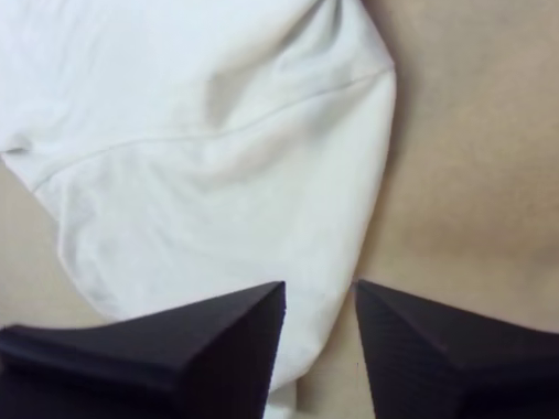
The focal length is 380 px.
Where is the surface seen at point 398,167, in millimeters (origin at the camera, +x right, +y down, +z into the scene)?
(41, -15, 126)

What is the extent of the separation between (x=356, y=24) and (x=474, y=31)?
0.131ft

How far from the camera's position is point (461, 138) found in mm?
114

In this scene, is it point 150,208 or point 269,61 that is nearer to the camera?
point 269,61

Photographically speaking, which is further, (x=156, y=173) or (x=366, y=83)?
(x=156, y=173)

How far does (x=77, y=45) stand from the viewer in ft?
0.588

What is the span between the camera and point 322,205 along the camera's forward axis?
5.54 inches

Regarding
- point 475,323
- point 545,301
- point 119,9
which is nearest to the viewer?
point 475,323

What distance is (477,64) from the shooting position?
105 millimetres

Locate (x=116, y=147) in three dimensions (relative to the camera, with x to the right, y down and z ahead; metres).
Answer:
(-0.085, -0.031, 0.181)

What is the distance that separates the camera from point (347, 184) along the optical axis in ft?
0.437

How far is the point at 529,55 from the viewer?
3.78 inches

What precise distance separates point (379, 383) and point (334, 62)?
100 mm

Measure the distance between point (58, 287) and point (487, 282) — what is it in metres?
0.277

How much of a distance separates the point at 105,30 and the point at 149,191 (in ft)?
0.291

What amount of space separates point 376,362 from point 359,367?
7.7 cm

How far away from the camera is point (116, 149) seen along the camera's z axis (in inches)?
7.14

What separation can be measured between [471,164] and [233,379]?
3.94 inches

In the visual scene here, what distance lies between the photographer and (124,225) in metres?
0.193

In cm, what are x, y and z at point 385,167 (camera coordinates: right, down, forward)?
(3.7, -1.5, 12.8)

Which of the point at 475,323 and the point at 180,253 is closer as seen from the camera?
the point at 475,323

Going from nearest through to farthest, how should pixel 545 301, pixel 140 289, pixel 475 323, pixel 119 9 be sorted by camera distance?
pixel 475 323, pixel 545 301, pixel 119 9, pixel 140 289

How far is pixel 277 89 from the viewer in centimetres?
13.6
